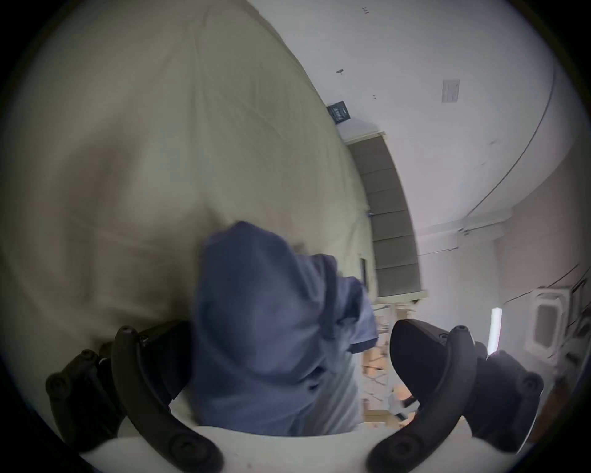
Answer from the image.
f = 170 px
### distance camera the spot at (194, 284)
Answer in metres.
0.093 metres

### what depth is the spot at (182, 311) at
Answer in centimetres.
7.9 centimetres

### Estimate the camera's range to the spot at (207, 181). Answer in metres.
0.114 metres

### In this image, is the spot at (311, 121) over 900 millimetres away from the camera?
no

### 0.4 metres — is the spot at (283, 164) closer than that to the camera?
yes

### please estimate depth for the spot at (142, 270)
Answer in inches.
2.6 inches

